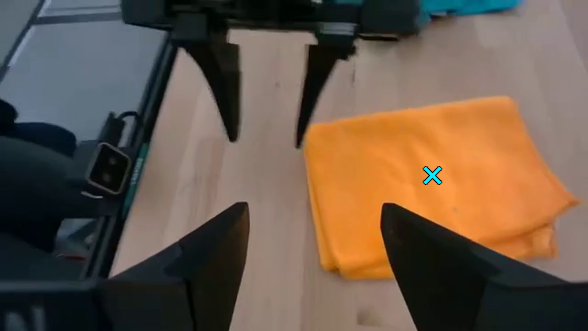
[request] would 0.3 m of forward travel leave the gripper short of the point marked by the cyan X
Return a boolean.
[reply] False
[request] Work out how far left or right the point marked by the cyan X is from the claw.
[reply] 0.118 m right
